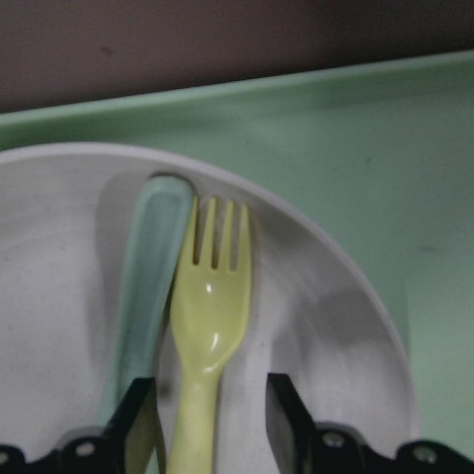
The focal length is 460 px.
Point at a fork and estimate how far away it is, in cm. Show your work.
Pixel: (210, 290)
Endpoints: (173, 333), (241, 341)
Size in pixels = √((241 − 173)² + (341 − 333)²) = 68 px
Real size ≈ 2.1 cm
Depth = focal length × real size ÷ size in pixels = 460 × 2.1 ÷ 68 = 14.2 cm
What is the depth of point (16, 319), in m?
0.151
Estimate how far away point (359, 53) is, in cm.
14.5
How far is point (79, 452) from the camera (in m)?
0.110
